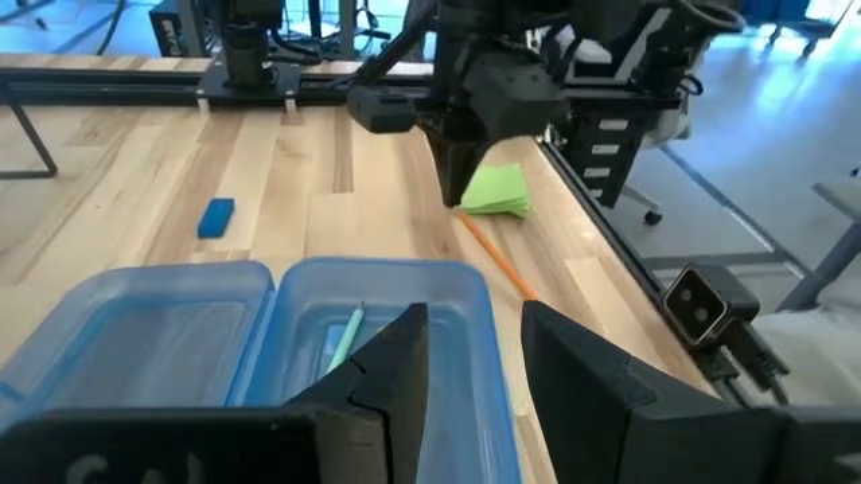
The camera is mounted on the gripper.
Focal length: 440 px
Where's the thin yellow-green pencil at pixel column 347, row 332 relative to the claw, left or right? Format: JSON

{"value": "left"}

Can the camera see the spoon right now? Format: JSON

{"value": false}

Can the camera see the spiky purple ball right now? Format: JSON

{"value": false}

